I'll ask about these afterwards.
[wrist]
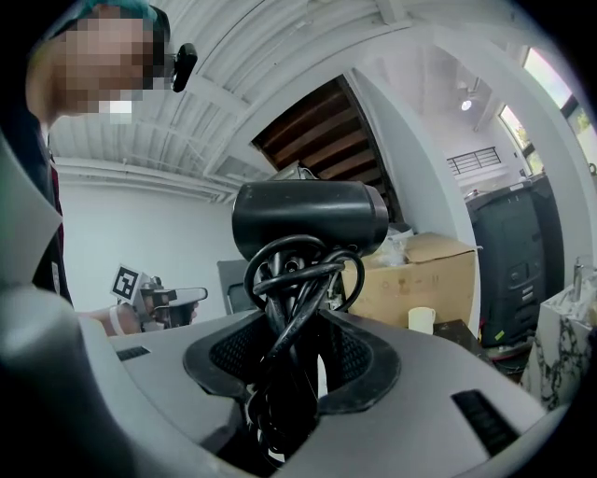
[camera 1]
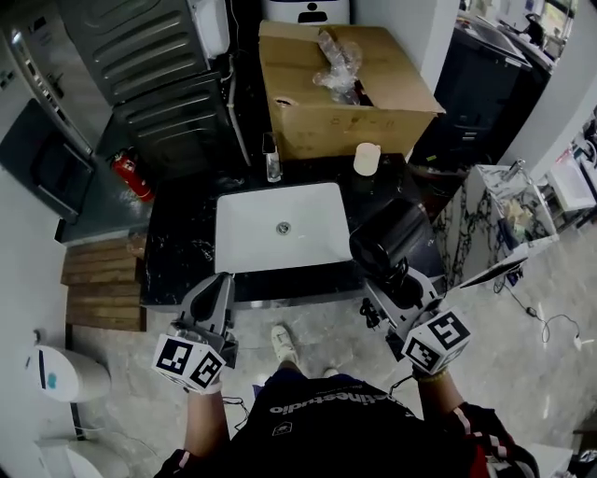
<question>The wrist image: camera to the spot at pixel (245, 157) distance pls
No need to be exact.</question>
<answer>Approximately 1.6 metres.</answer>
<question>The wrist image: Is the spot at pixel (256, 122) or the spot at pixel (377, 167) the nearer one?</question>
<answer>The spot at pixel (256, 122).</answer>
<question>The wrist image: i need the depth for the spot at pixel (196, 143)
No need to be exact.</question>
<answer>Approximately 1.3 metres.</answer>
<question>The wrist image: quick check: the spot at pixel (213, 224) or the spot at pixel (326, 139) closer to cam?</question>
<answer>The spot at pixel (326, 139).</answer>
